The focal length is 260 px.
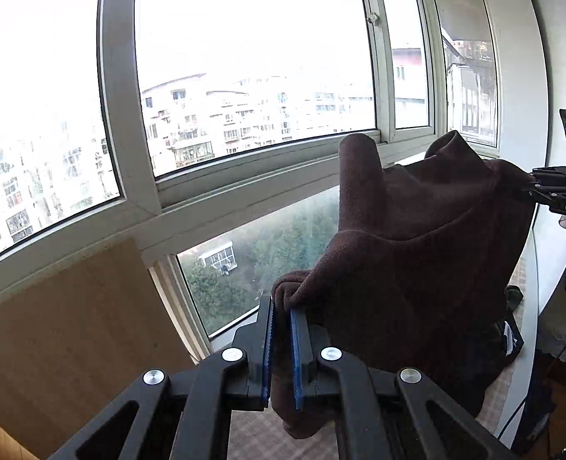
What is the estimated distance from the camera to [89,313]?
303 millimetres

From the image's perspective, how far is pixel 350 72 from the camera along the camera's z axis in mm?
737

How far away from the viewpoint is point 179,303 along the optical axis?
47.2 centimetres

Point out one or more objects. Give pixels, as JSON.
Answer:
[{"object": "big window", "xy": [244, 57]}, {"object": "brown fleece garment", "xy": [411, 254]}]

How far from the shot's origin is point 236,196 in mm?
484

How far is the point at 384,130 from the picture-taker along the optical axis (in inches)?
34.92

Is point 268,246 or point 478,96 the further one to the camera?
point 478,96

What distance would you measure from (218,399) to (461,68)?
2.008m

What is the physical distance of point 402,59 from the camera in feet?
3.127

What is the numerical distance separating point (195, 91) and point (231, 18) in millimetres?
212

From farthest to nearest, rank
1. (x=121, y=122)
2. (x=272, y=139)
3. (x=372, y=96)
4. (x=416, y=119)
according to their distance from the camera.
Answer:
(x=416, y=119) → (x=372, y=96) → (x=272, y=139) → (x=121, y=122)

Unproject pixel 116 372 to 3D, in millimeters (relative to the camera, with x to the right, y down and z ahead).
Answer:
(-300, 254, 337)

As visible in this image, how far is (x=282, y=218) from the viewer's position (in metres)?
0.698

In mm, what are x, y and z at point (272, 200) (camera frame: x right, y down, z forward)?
(-22, -64, 553)

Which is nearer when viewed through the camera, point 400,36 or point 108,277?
point 108,277

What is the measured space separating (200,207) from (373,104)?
0.786 m

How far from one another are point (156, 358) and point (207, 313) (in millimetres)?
222

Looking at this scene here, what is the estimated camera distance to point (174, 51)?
38.3cm
